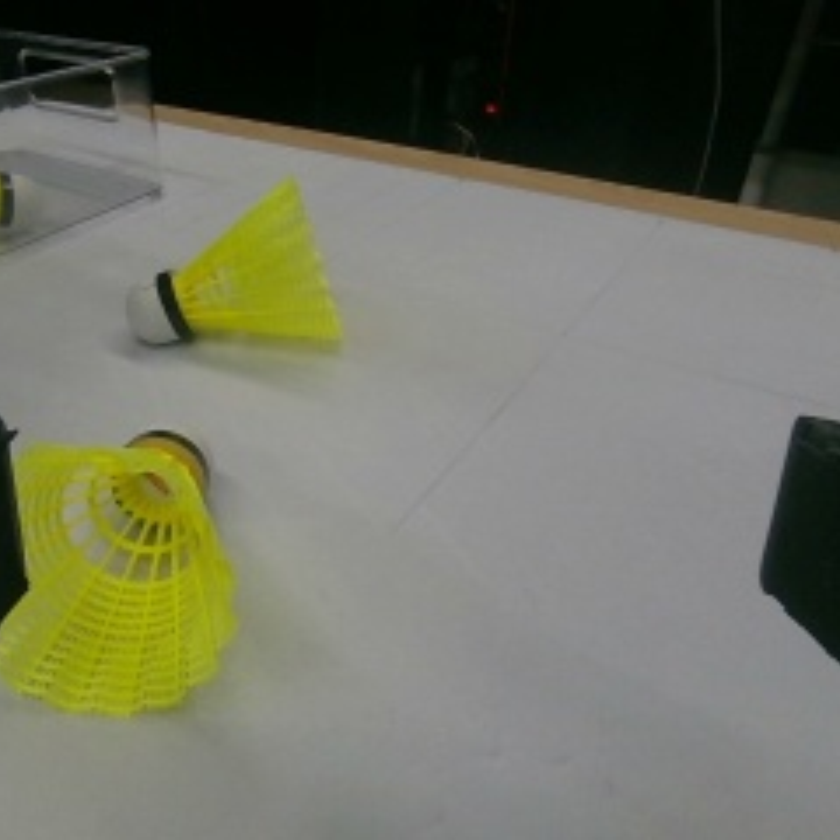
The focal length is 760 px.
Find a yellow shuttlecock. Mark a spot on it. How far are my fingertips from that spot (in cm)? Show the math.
Where the fingertips would meet: at (387, 464), depth ≈ 11.2 cm
Yellow shuttlecock: at (250, 288), depth ≈ 28.4 cm
Forward = object depth - fingertip depth = 28.4 - 11.2 = 17.2 cm
Right of the fingertips ≈ -3.8 cm
Down from the fingertips ≈ -5.5 cm
Total distance = √(forward² + right² + down²) = √(17.2² + (-3.8)² + (-5.5)²) = 18.5 cm
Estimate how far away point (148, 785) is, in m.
0.16
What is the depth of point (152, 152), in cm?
41.9
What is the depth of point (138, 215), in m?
0.41
